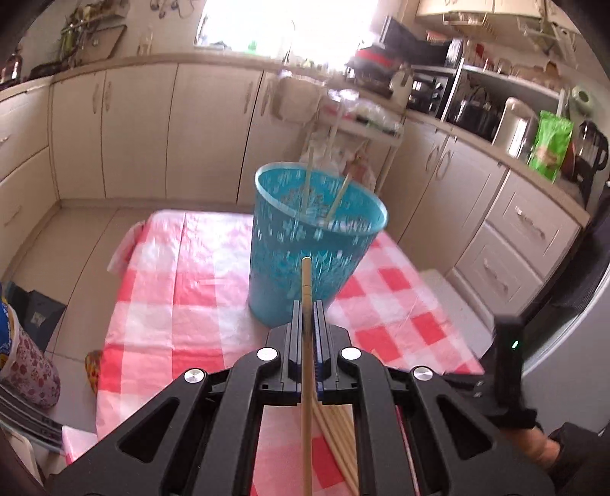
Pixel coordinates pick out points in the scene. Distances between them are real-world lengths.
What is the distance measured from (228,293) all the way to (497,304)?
0.847m

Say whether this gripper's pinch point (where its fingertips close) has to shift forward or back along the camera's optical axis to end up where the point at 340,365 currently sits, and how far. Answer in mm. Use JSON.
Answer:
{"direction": "back", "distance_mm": 52}

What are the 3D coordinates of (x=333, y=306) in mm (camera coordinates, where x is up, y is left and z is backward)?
(-82, -43, -321)

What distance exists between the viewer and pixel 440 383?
0.060 m

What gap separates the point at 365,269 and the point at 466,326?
0.500m

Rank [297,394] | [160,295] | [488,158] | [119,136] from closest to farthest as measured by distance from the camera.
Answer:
[297,394] → [160,295] → [488,158] → [119,136]

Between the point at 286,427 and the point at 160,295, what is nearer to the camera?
the point at 286,427

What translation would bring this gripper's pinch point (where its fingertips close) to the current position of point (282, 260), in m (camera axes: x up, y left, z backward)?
(0.025, 0.018, -0.066)

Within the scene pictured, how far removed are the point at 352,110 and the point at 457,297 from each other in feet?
2.581

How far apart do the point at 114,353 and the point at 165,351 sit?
0.198ft

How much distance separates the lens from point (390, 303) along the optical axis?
1.153 feet

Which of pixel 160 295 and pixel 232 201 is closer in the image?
pixel 160 295

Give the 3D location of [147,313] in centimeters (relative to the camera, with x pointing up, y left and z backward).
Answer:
(-7.5, 18.0, -22.0)

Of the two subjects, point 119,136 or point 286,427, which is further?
point 119,136

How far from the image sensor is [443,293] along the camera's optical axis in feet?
2.283

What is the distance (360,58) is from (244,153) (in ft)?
2.893

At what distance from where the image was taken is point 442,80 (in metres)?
0.890

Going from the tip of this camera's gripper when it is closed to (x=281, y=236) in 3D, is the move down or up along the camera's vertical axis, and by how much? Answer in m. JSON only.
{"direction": "up", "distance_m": 0.044}

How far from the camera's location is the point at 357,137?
83.7cm

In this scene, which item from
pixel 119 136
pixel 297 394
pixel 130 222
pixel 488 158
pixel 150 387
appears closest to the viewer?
pixel 297 394

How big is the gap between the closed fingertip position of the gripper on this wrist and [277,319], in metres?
0.131

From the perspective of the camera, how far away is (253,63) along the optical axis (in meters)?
0.739

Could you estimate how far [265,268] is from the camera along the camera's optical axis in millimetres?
216

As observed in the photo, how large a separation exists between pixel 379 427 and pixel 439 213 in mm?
1020

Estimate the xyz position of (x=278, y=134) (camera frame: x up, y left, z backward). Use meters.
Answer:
(0.516, 0.112, -0.977)

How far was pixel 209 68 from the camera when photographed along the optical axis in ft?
2.296

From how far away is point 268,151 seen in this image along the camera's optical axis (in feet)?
3.345
